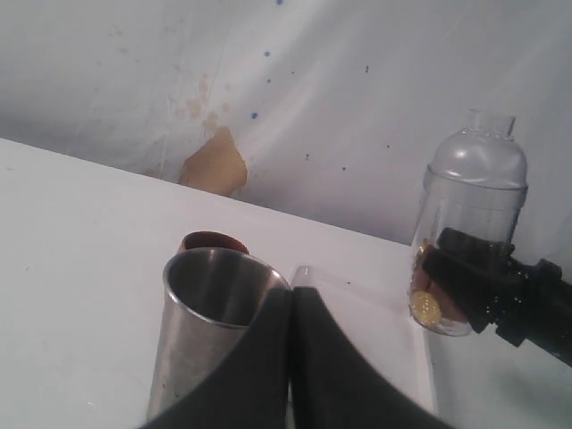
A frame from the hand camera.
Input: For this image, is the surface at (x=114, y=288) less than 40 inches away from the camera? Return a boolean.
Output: True
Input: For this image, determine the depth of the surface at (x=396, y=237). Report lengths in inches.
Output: 34.7
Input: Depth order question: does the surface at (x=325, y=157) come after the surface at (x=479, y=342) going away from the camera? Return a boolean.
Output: True
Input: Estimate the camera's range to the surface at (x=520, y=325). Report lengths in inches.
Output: 13.6
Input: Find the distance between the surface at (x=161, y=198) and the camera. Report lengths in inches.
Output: 26.4
